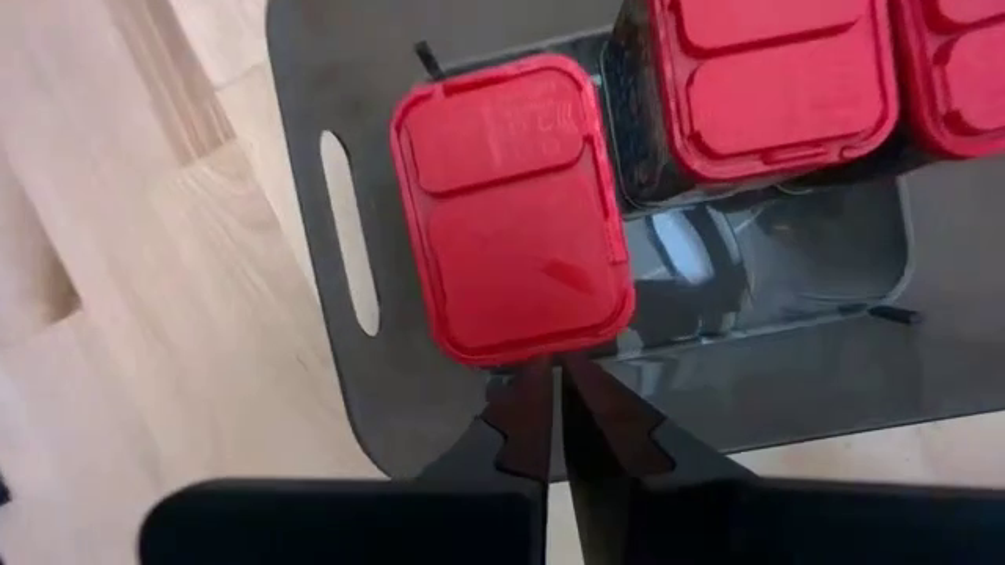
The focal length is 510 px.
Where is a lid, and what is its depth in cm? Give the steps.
Position in the image: (497, 131)
Edge pixels: (410, 234), (612, 190)
Apparent span = √((612 − 410)² + (234 − 190)²) = 207 px
Physical span ≈ 4.6 cm
Depth = focal length × physical span / apparent span = 510 × 4.6 / 207 = 11.3 cm
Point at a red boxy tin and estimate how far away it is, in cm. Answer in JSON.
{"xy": [950, 30], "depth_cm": 10.7}
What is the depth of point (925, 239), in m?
0.186
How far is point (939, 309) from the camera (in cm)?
18.7
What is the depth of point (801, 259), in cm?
19.1
